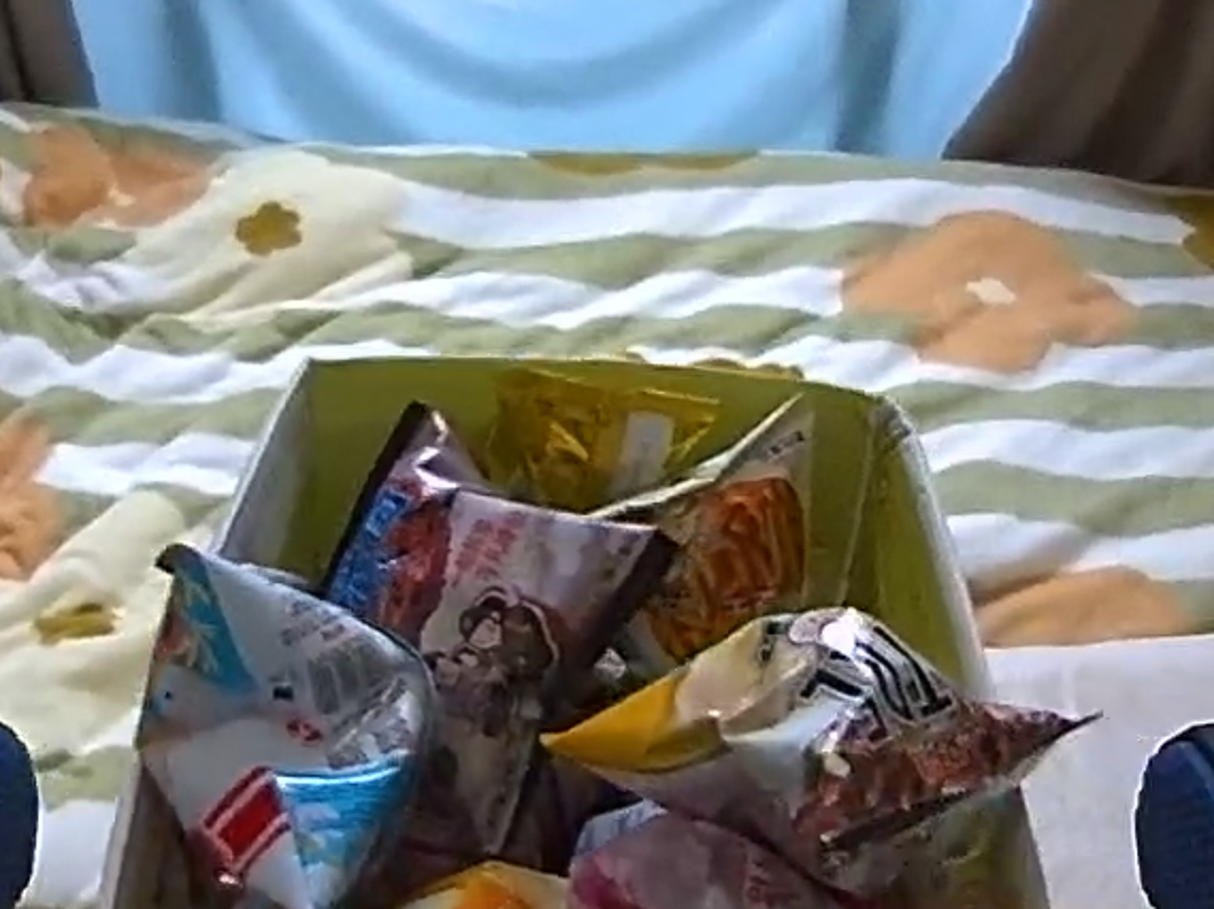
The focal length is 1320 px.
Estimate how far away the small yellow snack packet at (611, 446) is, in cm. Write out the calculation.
True size: about 8.7 cm
Edge pixels: (493, 430), (691, 457)
Size in pixels = sqrt((691 - 493)^2 + (457 - 430)^2) = 200 px
Distance from the camera = focal length * true size / size in pixels = 1320 * 8.7 / 200 = 57.4 cm
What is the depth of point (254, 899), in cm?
33.9
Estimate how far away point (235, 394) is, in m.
1.135
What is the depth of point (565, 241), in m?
1.373
